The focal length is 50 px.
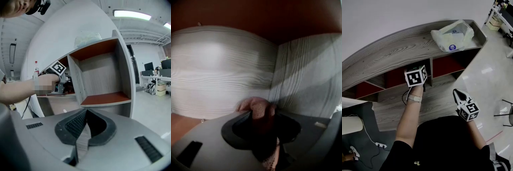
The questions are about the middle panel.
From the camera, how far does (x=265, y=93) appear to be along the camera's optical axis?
0.14 metres

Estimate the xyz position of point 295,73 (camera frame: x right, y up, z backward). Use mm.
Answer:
(68, 20, -78)

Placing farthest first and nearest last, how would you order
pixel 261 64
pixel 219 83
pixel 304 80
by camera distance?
pixel 261 64
pixel 219 83
pixel 304 80

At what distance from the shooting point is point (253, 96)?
13.0cm

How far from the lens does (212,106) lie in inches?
3.88

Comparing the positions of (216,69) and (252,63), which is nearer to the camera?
(216,69)

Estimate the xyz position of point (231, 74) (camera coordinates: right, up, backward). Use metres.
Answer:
(-0.049, 0.021, -0.097)

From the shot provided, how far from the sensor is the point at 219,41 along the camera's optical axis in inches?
2.71

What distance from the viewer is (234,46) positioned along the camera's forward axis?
0.08 meters

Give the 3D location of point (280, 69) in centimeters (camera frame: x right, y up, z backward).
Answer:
(5.4, 3.5, -11.1)

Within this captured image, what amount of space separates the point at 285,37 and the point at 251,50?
7.2 centimetres

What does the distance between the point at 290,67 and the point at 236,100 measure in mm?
133

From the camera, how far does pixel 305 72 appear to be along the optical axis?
63mm

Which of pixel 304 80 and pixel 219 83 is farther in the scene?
pixel 219 83

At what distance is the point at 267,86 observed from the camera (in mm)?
138

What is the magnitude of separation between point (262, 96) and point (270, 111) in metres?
0.06

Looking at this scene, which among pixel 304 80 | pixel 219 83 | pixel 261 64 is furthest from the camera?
pixel 261 64

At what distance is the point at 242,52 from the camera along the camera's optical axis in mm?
91

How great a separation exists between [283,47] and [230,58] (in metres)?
0.12

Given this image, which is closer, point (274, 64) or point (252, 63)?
point (252, 63)

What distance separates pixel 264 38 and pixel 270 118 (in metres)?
0.16

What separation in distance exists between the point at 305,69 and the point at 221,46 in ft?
0.48

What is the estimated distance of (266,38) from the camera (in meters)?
0.09
